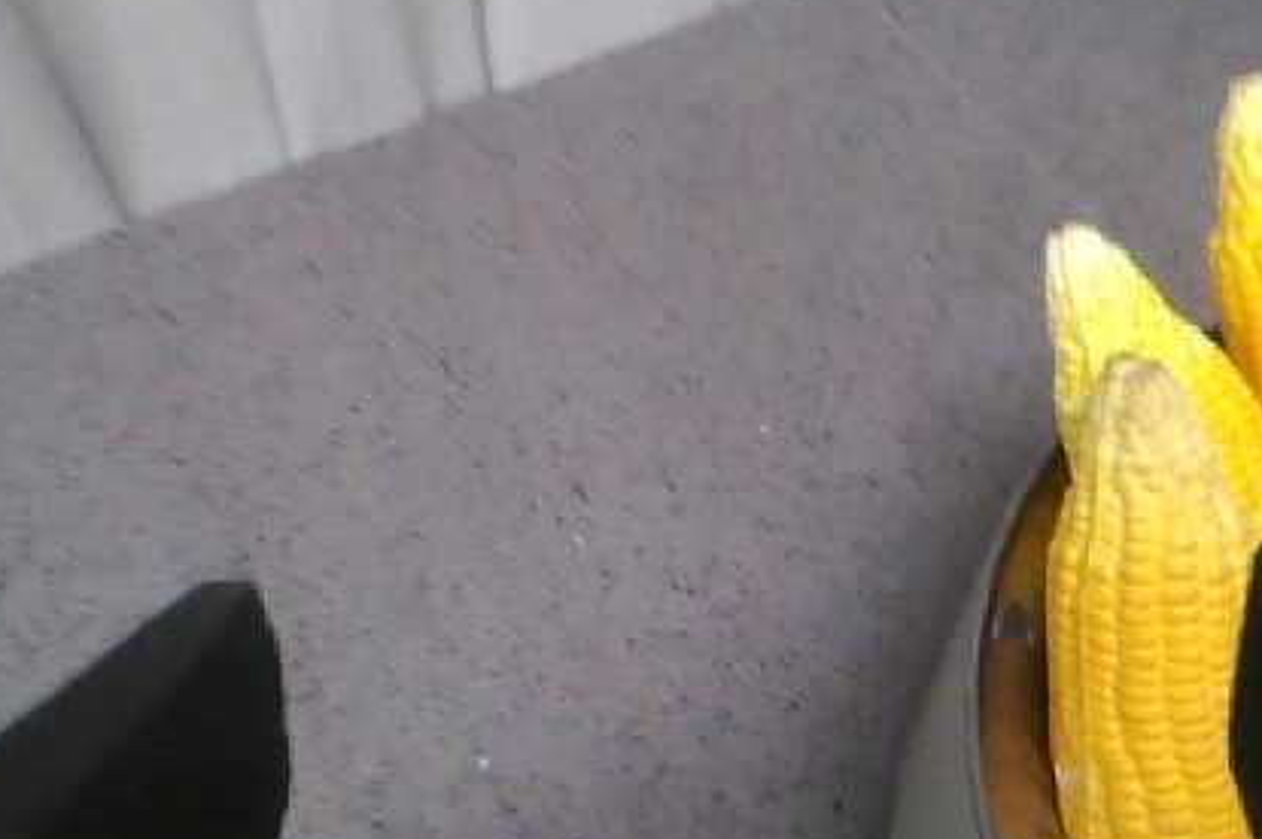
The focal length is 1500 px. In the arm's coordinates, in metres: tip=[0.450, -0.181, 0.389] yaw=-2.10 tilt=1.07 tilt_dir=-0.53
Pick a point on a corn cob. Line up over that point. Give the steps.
Corn cob: pixel (1105, 308)
Spot straight below the gripper: below the picture
Error right in the picture: about 0.078 m
Error up in the picture: about 0.142 m
Picture right, in the arm's axes = (cos(yaw), sin(yaw)) = (cos(-2.10), sin(-2.10)) = (-0.505, -0.863)
Picture up, in the arm's axes = (-sin(yaw), cos(yaw)) = (0.863, -0.505)
Move = error right * picture right + error up * picture up = 0.078 * (-0.505, -0.863) + 0.142 * (0.863, -0.505) = (0.083, -0.139) m
New position = tip + move = (0.450, -0.181) + (0.083, -0.139) = (0.533, -0.320) m
Length of the move = sqrt(0.083^2 + (-0.139)^2) = 0.162 m
Lined up before the move (within 0.02 m)? 0.162 >= 0.02, so no
